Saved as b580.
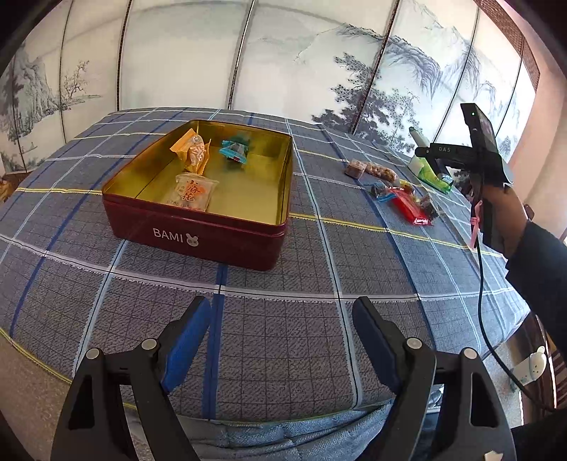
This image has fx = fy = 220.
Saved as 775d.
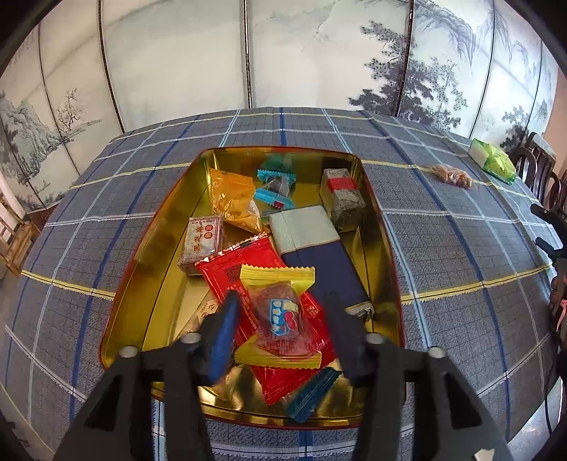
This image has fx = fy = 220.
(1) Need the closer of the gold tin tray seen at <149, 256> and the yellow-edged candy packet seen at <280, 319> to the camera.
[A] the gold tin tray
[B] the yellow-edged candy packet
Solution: B
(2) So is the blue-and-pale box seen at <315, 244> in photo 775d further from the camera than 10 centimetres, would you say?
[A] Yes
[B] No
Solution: A
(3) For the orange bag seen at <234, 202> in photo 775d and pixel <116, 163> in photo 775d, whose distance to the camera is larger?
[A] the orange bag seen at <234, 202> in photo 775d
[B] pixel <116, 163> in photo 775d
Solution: B
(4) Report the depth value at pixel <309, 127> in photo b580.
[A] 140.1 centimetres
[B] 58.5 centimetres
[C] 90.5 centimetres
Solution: B
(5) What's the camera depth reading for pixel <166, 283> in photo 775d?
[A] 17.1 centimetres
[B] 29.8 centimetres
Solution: A
